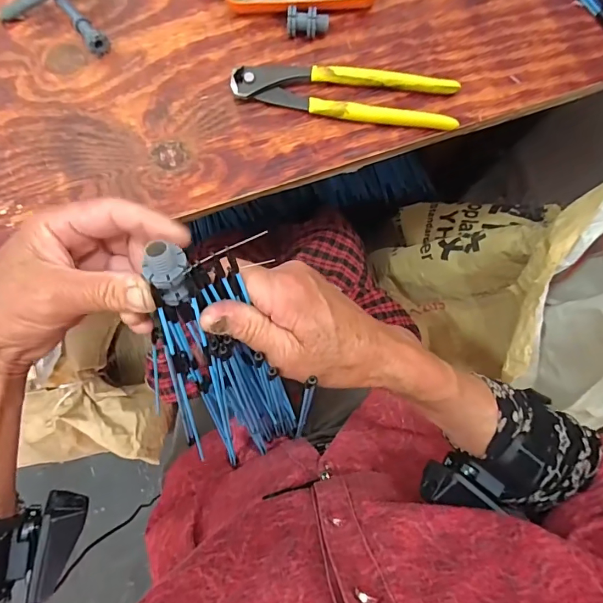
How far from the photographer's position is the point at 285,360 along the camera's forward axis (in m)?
0.260

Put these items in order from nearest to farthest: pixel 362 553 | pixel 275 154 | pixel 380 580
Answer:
pixel 380 580, pixel 362 553, pixel 275 154

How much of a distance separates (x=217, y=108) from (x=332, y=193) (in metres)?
0.597

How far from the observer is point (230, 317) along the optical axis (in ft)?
0.851

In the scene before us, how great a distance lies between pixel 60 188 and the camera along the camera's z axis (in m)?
0.391

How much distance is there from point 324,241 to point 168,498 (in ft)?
1.247

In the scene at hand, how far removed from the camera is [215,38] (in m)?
0.419

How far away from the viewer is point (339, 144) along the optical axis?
401 mm

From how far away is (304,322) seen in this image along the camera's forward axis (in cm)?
25.8

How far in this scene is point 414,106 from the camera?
41.3cm

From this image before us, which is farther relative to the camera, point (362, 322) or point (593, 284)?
point (593, 284)

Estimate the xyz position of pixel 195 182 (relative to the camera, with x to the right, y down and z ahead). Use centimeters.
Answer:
(-9.5, -10.7, 39.1)

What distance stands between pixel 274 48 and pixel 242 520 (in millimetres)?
413

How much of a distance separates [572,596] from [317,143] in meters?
0.361

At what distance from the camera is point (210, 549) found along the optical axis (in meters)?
0.277

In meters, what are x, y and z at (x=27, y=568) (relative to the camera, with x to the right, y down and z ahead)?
(-0.187, 0.182, 0.297)

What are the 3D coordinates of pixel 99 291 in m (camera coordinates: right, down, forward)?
(-0.111, -0.006, 0.240)

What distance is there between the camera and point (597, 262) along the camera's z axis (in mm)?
676

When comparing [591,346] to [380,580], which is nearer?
[380,580]

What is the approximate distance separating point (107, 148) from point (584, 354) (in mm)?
651

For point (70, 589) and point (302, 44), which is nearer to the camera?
point (302, 44)

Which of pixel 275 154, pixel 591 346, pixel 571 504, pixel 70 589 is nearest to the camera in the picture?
pixel 571 504

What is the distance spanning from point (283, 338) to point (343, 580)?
0.432ft
